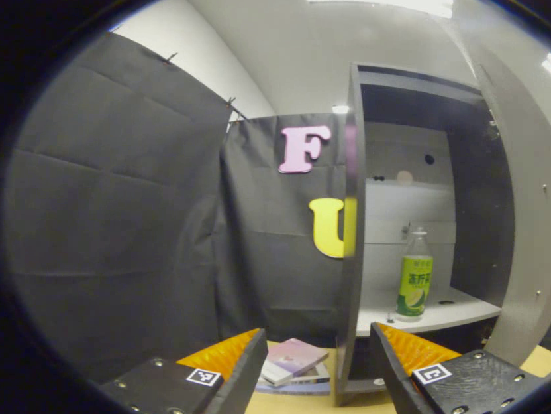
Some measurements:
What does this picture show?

A two-fingered gripper faces an open grey cabinet with a drink on its shelf, next to black sheeting decorated with large colourful letters.

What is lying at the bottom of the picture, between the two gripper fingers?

It is a small stack of what look like books or booklets.

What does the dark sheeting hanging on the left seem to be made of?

Black fabric

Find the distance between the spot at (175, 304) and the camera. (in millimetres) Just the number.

762

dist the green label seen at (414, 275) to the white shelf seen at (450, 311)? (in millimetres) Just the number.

185

